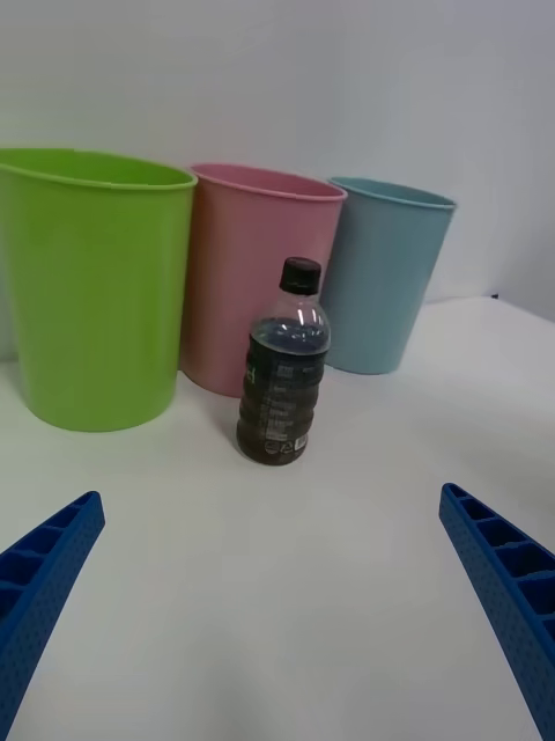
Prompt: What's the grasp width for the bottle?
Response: Approximately 6.4 cm.

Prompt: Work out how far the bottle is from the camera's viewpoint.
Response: Approximately 37.1 cm.

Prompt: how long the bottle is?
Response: Approximately 18.5 cm.

